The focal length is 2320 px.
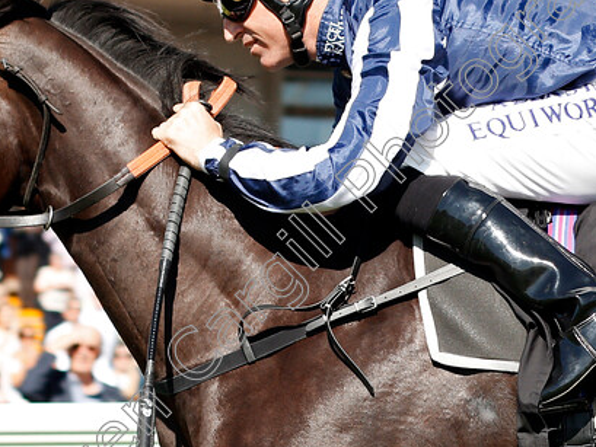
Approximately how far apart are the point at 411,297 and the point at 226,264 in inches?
20.6

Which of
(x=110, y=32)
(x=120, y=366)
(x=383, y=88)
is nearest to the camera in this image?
(x=383, y=88)

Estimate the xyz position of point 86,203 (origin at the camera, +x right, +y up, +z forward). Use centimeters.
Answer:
(-50, 5, 551)

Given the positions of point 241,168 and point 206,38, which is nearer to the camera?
point 241,168

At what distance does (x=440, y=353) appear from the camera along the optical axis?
4.91 m

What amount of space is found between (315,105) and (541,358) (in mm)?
21533

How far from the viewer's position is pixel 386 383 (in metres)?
4.97

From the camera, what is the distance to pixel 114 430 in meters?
7.63

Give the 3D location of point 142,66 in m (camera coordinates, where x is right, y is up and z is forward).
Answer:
(-0.39, 0.40, 5.86)

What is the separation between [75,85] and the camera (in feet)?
18.4

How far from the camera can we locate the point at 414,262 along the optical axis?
5.16m

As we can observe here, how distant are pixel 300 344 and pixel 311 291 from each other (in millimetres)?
170

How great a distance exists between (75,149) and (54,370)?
6.20 m

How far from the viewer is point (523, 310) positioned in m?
4.92

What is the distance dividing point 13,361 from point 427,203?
24.8 ft

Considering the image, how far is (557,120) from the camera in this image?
5.07 meters

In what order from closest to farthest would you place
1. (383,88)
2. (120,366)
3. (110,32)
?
1. (383,88)
2. (110,32)
3. (120,366)

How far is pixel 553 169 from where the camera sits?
5.02 meters

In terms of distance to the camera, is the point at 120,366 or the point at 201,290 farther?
the point at 120,366

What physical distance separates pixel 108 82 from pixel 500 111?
1066 millimetres

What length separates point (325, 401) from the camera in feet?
16.4

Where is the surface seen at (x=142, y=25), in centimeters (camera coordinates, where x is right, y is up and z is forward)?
(-40, 51, 598)
